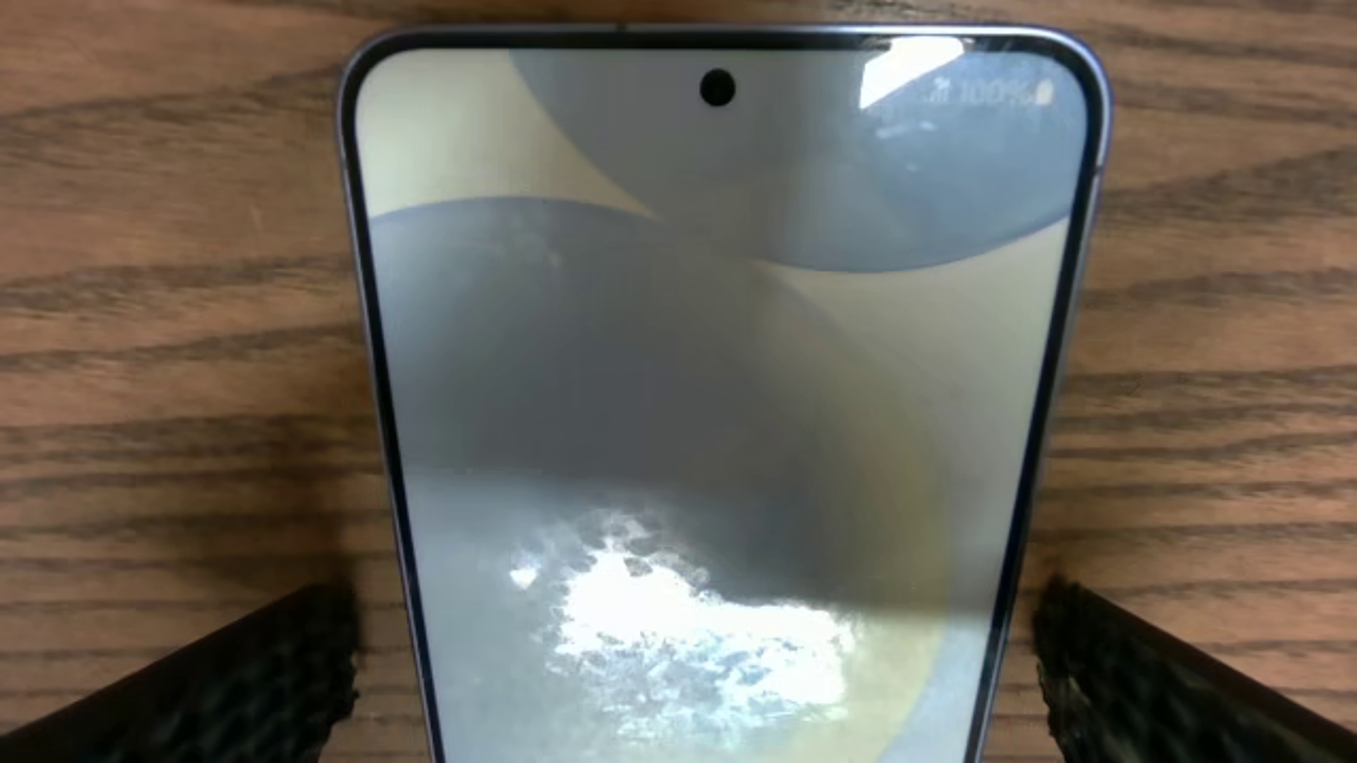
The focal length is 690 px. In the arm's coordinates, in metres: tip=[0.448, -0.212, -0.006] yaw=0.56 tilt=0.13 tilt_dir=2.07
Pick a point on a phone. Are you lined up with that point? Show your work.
Phone: at (724, 234)
Where the gripper would land: (673, 626)
Gap right in the picture: about 0.006 m
Gap up in the picture: about 0.054 m
Picture right, in the arm's axes = (cos(yaw), sin(yaw)) = (cos(0.56), sin(0.56)) = (0.847, 0.531)
Picture up, in the arm's axes = (-sin(yaw), cos(yaw)) = (-0.531, 0.847)
Move = gap right * picture right + gap up * picture up = 0.006 * (0.847, 0.531) + 0.054 * (-0.531, 0.847) = (-0.024, 0.049) m
Goal = tip + move = (0.448, -0.212) + (-0.024, 0.049) = (0.424, -0.163) m
Distance to move = sqrt((-0.024)^2 + 0.049^2) = 0.055 m
Lined up (within 0.02 m)? 0.055 >= 0.02, so no
